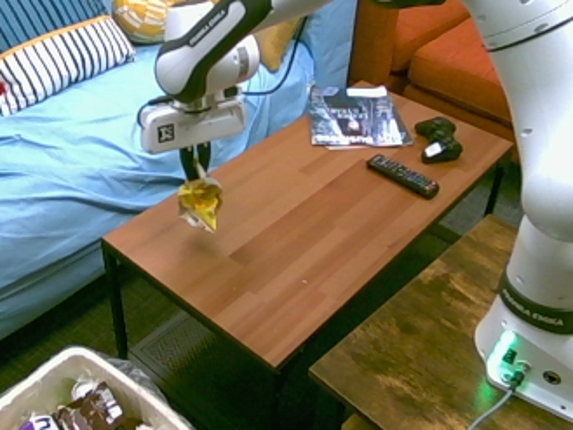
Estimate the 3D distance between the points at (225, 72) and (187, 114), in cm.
16.2
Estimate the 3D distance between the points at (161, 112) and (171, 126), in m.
0.034
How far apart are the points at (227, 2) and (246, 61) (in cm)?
16.0
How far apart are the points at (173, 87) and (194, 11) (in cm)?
15.4
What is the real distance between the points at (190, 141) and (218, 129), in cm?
5.8
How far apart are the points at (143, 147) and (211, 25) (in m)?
0.309
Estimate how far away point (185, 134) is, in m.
1.225
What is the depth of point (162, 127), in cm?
119.9
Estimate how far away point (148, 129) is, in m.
1.184
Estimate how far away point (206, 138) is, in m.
1.251
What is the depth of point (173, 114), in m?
1.197
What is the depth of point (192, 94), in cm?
104.4
